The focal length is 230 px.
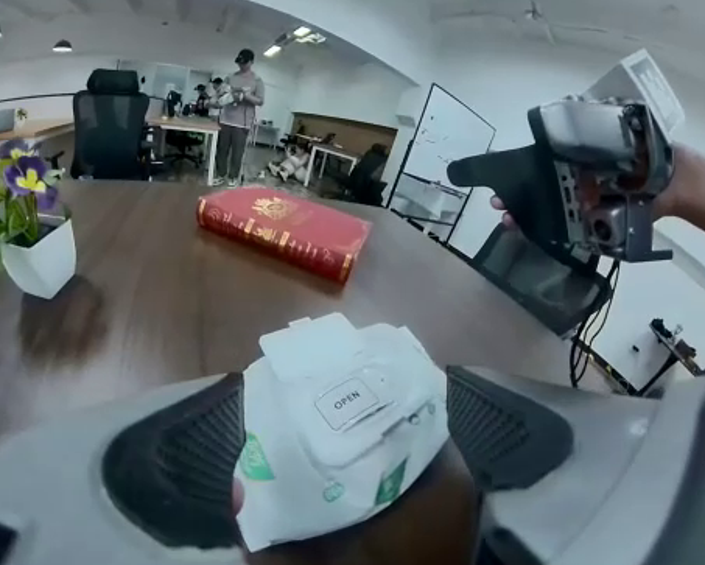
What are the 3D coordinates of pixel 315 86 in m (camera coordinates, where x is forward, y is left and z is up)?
(4.436, 0.856, 4.630)

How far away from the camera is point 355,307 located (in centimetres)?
31.4

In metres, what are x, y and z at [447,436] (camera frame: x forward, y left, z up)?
(0.158, -0.072, -0.117)

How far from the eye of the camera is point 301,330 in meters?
0.216

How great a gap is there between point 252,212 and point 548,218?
38.3 centimetres

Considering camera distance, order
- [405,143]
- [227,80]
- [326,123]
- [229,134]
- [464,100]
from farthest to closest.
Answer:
[326,123] → [405,143] → [464,100] → [229,134] → [227,80]

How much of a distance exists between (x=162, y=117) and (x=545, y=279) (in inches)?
145.32

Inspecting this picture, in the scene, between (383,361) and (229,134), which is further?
(229,134)

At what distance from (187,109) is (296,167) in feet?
8.026

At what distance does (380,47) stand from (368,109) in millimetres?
1474

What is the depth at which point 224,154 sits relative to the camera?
2422mm

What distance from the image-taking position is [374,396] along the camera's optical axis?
0.558 feet

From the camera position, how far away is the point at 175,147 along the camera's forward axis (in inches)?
110.54

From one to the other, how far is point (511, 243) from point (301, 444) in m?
1.038

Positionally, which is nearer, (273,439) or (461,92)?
(273,439)

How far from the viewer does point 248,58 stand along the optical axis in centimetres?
171.1

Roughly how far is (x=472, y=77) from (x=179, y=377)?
394.1 cm

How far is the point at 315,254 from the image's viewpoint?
32.8cm

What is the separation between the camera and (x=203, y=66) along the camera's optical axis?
312.3cm

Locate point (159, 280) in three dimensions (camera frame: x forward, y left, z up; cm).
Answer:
(23.0, 22.7, -0.3)

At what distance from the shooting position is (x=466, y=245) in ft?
9.752

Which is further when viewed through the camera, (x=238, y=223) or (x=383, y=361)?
(x=238, y=223)

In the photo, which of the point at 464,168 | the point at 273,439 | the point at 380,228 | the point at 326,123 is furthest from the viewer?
the point at 326,123
